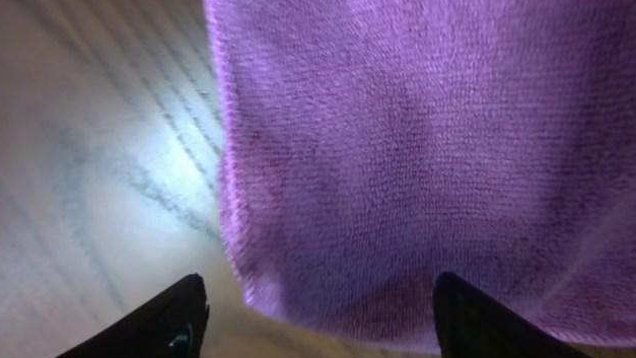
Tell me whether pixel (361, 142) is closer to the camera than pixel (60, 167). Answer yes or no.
yes
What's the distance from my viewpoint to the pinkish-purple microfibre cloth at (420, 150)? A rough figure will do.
It's 10 centimetres away.
